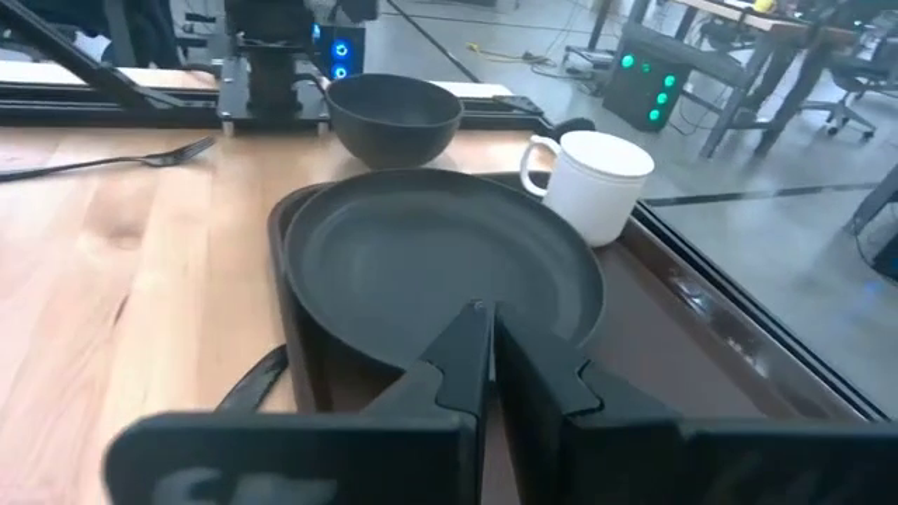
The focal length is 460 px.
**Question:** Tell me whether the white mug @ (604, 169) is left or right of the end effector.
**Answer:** From what I can see, right.

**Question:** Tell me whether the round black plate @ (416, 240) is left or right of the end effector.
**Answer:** From what I can see, left.

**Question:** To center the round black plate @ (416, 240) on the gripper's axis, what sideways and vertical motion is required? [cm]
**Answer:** Shift 3.9 cm to the left and 8.3 cm down.

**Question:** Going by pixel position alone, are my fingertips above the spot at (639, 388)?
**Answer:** Yes.

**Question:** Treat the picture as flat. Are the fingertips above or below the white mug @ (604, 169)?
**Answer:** The fingertips appear below the white mug @ (604, 169) in the picture.

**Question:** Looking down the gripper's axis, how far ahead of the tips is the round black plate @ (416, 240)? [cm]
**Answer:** I'd say 30.1 cm.

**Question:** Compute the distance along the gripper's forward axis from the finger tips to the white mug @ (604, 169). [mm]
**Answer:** About 303 mm, forward only.

